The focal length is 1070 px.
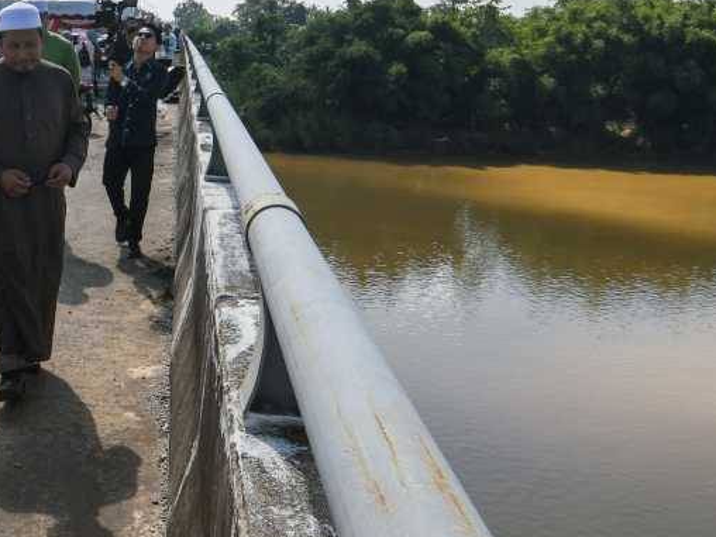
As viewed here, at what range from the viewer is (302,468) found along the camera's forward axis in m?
2.12

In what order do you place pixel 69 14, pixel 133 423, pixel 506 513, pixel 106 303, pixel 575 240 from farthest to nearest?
pixel 575 240
pixel 69 14
pixel 506 513
pixel 106 303
pixel 133 423

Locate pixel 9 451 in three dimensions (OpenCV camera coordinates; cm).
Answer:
(-137, 72, 412)

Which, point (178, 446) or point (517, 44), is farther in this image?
point (517, 44)

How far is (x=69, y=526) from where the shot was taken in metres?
3.59

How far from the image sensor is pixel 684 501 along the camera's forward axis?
1100 centimetres

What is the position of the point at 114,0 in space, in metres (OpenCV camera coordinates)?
(-3.98, -4.40, 17.14)

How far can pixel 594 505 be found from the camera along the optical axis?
10.6m

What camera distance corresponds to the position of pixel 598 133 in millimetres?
39541

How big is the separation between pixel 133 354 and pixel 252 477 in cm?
344

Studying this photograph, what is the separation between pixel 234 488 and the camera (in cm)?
208

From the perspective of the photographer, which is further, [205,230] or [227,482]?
[205,230]

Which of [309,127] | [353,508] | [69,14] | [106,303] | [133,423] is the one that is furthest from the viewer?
[309,127]

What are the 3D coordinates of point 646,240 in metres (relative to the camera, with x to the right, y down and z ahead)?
(6.36, -0.64, 24.64)

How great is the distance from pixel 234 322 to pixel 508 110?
3685 cm

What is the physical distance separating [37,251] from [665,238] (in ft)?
71.7

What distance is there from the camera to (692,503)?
11.0 metres

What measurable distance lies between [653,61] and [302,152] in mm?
12525

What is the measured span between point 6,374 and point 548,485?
7363mm

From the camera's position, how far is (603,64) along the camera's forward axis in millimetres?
38932

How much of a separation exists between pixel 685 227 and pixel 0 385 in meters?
24.0

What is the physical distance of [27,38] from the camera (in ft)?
15.1

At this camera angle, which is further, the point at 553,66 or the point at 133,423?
the point at 553,66
